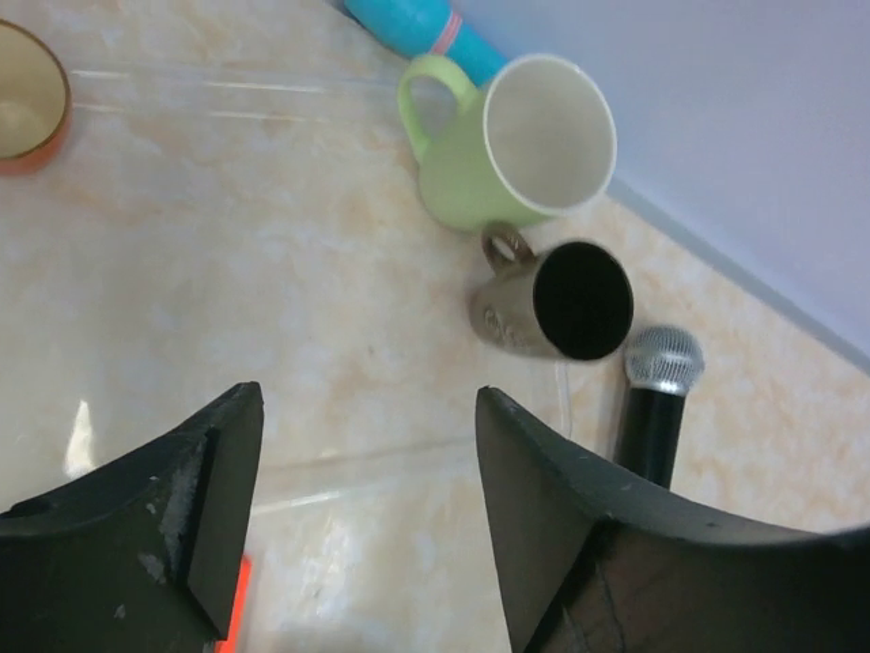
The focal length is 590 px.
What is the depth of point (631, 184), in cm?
45.2
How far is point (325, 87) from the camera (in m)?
0.366
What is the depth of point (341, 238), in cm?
36.1
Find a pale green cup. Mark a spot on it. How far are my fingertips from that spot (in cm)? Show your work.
Where the fingertips would meet: at (364, 403), depth ≈ 14.9 cm
Pale green cup: at (484, 170), depth ≈ 28.9 cm
Ahead = object depth - fingertip depth = 28.9 - 14.9 = 14.0 cm
Right of the fingertips ≈ 5.9 cm
Down from the fingertips ≈ -9.6 cm
Distance = sqrt(ahead^2 + right^2 + down^2) = sqrt(14.0^2 + 5.9^2 + (-9.6)^2) = 18.0 cm
